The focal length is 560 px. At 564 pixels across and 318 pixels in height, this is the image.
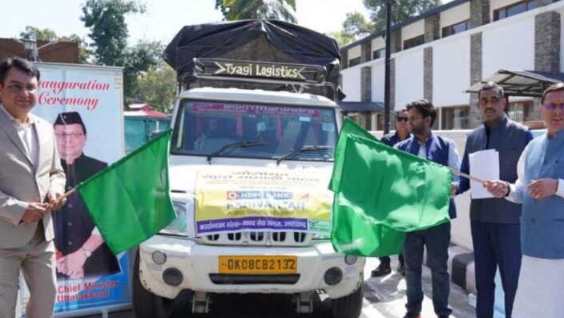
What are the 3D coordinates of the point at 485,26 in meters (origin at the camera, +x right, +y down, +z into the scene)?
(8.01, -5.23, 22.14)

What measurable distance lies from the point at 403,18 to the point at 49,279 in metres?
50.1

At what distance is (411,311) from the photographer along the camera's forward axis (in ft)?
16.6

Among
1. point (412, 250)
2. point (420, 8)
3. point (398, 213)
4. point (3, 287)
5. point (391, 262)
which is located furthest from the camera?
point (420, 8)

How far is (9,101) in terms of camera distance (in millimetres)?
3491

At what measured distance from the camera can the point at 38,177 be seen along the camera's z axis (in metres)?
3.57

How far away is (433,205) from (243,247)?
1.49 meters

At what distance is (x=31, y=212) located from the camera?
11.1 feet

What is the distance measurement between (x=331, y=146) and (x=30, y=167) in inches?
118

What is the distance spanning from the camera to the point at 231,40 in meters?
8.84

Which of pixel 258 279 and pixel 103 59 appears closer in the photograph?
pixel 258 279

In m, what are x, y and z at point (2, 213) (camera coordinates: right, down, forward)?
(-1.63, 0.32, 3.32)

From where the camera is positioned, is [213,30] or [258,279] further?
[213,30]

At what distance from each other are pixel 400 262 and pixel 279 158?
256cm

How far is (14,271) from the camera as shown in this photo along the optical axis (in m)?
3.50

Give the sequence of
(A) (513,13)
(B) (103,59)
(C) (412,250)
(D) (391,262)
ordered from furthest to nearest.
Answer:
(B) (103,59) → (A) (513,13) → (D) (391,262) → (C) (412,250)

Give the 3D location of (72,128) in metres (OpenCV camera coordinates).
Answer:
(-1.95, -0.29, 5.30)

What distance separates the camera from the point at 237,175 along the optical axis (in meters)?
4.93

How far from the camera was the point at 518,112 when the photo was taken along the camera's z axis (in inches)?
825

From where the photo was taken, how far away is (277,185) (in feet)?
15.6

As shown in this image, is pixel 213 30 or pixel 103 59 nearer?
pixel 213 30

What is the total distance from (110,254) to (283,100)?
2.30 m

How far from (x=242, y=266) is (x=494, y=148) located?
217cm
